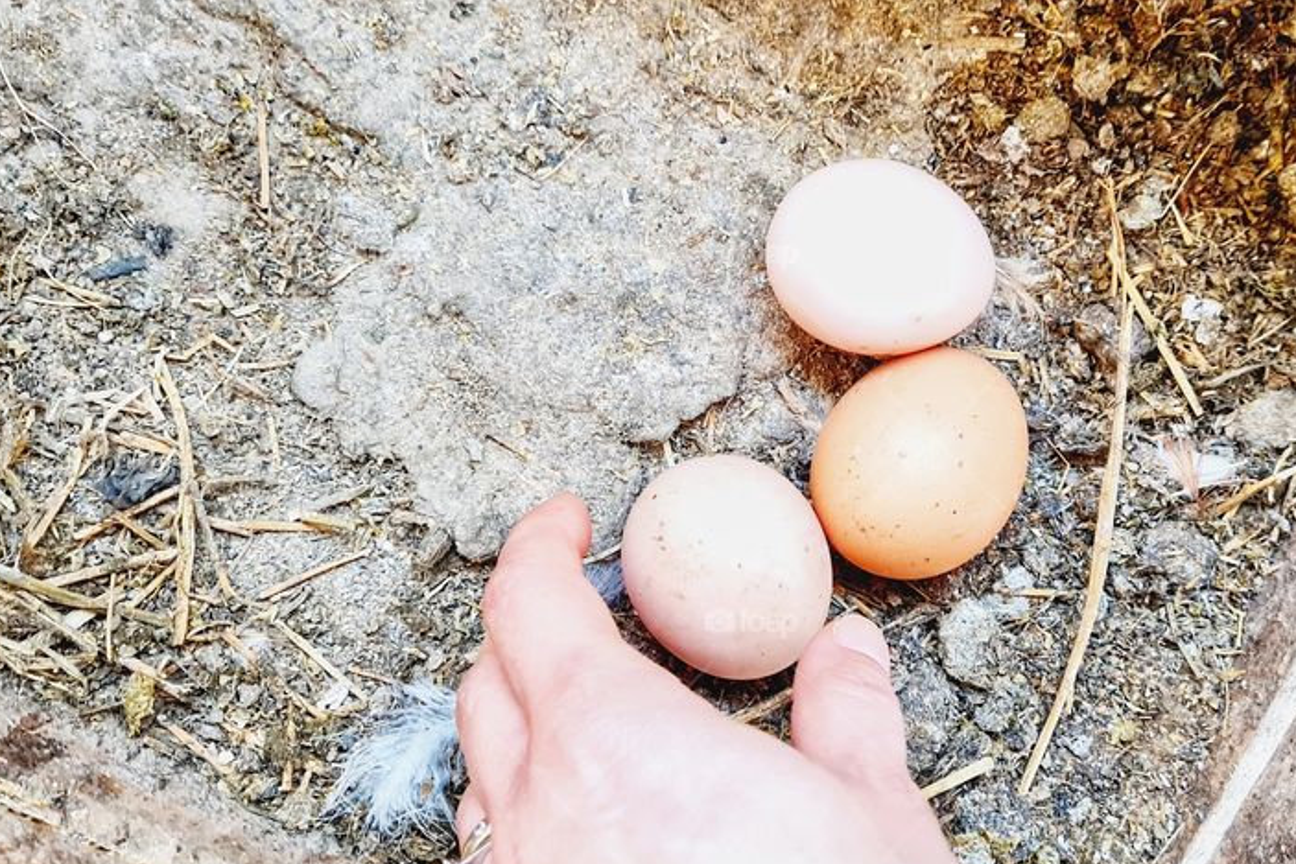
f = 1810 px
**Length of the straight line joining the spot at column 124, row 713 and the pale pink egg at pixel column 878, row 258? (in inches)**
7.9 inches

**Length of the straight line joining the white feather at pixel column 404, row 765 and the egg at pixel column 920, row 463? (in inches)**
5.4 inches

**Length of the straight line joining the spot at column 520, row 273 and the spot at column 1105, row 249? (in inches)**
5.8 inches

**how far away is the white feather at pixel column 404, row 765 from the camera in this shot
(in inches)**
16.2 inches

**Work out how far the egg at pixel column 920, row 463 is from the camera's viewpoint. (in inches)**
16.1 inches

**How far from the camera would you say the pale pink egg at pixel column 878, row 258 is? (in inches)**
16.2 inches

